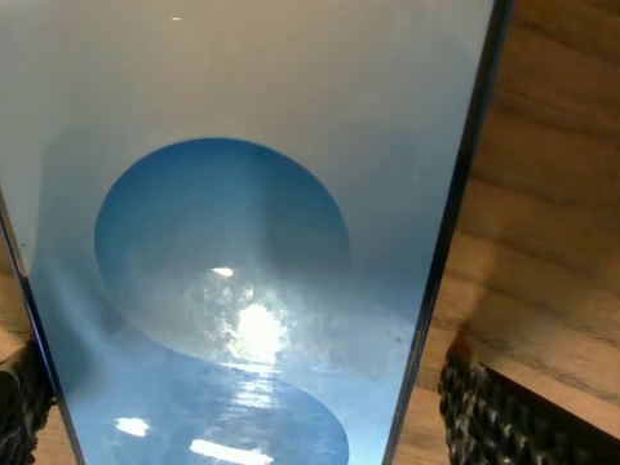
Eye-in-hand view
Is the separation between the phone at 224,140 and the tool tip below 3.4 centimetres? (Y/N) N
